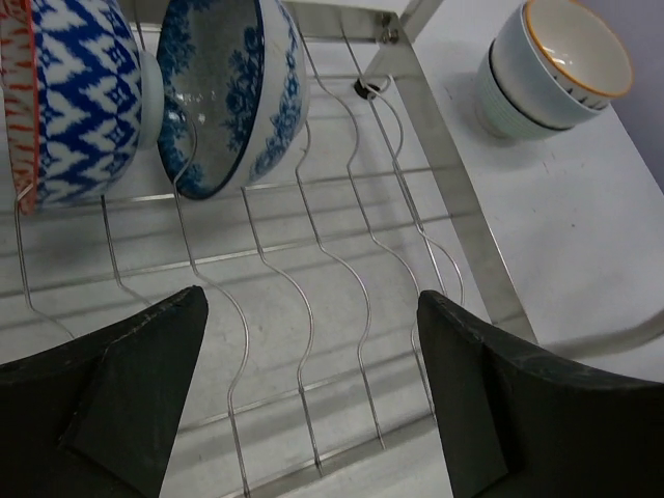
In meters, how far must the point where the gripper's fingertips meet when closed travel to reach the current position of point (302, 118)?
0.101

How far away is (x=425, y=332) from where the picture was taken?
13.6 centimetres

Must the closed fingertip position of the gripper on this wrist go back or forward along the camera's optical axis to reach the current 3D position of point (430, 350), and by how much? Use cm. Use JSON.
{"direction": "back", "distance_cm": 1.9}

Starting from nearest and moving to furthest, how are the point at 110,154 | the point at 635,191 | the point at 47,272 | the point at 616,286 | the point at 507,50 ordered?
the point at 110,154, the point at 47,272, the point at 507,50, the point at 616,286, the point at 635,191

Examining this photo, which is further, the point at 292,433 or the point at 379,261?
the point at 379,261

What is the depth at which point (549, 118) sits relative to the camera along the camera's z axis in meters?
0.350

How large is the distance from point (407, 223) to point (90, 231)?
0.763 feet

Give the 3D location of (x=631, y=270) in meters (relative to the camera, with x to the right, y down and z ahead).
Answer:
(0.328, 0.018, 0.430)

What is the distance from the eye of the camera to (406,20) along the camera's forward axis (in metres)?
0.299

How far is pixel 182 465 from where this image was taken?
0.228 meters

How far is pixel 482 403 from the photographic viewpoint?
0.087m

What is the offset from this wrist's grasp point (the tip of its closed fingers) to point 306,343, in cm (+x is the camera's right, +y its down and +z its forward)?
(-0.7, 4.5, 12.7)

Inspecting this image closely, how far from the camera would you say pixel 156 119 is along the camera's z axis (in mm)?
187

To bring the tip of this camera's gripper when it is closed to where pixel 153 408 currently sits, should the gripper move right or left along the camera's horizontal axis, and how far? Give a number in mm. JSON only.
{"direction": "left", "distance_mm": 40}

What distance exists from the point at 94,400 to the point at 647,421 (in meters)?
0.090

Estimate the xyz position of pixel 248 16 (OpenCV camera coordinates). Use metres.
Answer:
(-0.042, -0.130, 0.222)

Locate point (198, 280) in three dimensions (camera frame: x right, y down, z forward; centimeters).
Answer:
(-8.2, 1.8, 26.5)

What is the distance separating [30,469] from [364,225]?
0.277 m

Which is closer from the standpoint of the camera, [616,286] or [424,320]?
[424,320]

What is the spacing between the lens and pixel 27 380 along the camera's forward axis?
0.066 m

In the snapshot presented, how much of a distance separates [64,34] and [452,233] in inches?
11.92

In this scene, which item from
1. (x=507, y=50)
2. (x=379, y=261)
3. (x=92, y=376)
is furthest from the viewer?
(x=507, y=50)

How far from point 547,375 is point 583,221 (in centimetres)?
43.2

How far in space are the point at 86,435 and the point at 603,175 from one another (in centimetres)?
55.4

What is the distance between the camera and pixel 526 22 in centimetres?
32.7

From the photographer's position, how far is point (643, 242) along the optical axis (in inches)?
17.88

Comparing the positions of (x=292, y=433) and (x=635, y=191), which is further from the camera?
(x=635, y=191)
